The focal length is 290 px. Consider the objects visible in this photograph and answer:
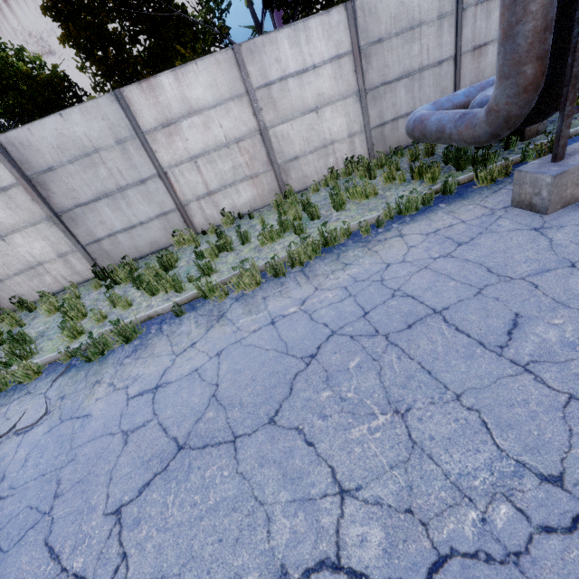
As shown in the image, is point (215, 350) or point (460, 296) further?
point (215, 350)

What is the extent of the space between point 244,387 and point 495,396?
8.01 feet

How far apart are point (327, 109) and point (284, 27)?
2.03 m

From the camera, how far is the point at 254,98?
7281mm

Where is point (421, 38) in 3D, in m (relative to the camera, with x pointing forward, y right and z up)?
(7.56, 3.44, 6.56)

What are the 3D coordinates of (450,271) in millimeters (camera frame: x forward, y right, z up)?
(3832, 2126, 234)

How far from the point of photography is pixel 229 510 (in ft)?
7.77

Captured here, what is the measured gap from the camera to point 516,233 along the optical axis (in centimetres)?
403

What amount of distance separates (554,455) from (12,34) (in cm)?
7911

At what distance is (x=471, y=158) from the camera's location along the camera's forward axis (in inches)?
242

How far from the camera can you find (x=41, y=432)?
151 inches

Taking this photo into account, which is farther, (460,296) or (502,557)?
(460,296)

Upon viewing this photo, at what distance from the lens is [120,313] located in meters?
5.98

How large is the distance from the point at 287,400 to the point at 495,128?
510 cm

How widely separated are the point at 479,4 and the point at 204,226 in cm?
932

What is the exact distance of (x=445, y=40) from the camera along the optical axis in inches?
305

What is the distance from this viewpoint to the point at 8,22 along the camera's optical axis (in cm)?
4703

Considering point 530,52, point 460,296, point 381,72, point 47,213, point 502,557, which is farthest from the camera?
point 381,72

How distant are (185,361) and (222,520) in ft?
7.05

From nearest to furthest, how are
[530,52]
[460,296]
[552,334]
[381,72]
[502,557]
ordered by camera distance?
[502,557] < [552,334] < [460,296] < [530,52] < [381,72]

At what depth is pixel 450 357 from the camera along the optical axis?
2836 mm

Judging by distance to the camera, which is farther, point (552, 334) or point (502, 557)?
point (552, 334)

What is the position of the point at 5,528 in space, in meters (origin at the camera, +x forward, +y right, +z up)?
(2.88, -2.82, -2.38)
